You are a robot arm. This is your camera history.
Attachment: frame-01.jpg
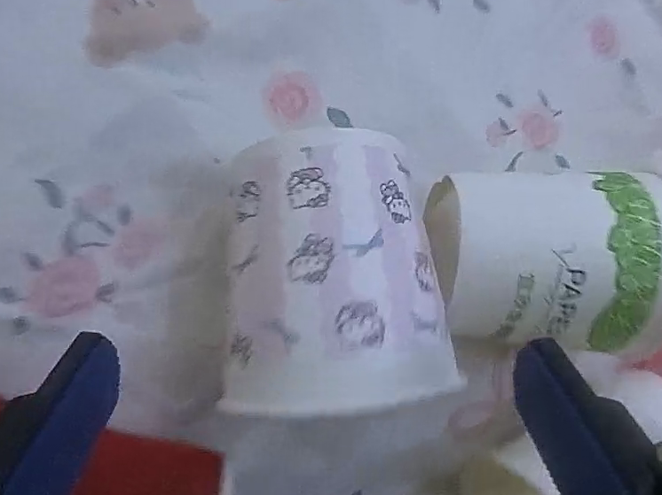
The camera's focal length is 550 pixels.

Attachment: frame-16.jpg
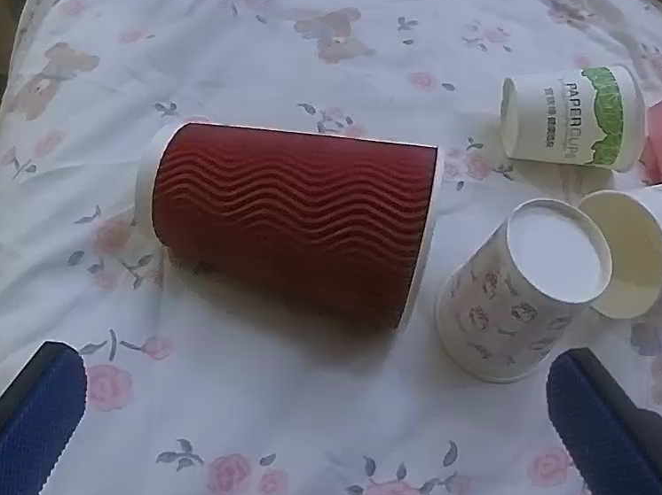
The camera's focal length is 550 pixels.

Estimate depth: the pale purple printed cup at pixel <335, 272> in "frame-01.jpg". Measured from the camera, the pale purple printed cup at pixel <335, 272> in "frame-01.jpg" is 0.128 m away.
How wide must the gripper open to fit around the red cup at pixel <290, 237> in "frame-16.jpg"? Measured across, the red cup at pixel <290, 237> in "frame-16.jpg" comes to 0.074 m.
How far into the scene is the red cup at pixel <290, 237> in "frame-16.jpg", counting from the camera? From where the picture was taken, the red cup at pixel <290, 237> in "frame-16.jpg" is about 0.220 m away.
